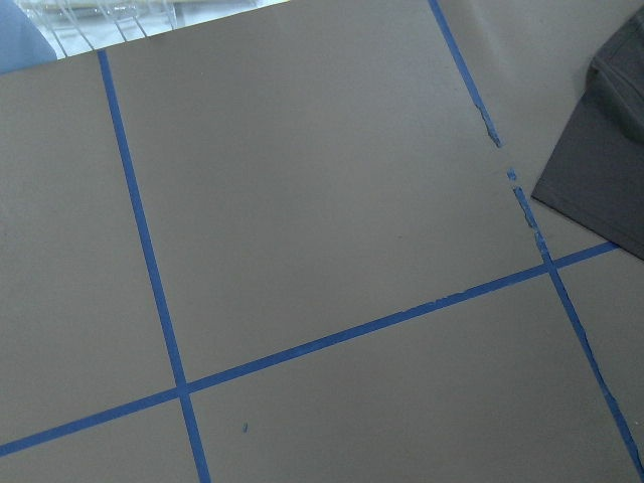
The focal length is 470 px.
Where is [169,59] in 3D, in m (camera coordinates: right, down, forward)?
(-0.179, -0.216, 0.548)

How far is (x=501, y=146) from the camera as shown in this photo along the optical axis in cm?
53.4

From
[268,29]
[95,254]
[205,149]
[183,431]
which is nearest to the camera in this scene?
[183,431]

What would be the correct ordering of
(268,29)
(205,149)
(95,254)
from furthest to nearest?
(268,29)
(205,149)
(95,254)

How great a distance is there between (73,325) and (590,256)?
0.546m

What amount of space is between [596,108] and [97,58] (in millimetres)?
589

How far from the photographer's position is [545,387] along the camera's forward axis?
471 mm

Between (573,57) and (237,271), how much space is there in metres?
0.474

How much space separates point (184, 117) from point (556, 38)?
459mm

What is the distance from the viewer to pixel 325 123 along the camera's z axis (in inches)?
21.05

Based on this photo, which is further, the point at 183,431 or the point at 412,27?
the point at 412,27

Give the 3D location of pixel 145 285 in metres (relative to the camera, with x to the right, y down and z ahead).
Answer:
(-0.183, 0.042, 0.484)

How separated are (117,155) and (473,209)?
1.304ft

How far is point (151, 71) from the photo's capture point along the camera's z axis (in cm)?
54.4

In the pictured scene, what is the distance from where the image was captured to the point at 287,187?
51.5 cm

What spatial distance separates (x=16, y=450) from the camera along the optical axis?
0.443 meters

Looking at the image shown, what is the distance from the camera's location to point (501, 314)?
48.8cm

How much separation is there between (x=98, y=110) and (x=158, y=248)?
0.180 metres

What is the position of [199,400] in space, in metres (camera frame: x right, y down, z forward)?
(-0.120, 0.154, 0.459)

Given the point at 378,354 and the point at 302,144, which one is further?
the point at 302,144

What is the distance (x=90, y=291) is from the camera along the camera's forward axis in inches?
18.94

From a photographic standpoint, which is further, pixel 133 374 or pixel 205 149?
pixel 205 149

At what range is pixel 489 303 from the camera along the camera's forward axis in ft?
1.607
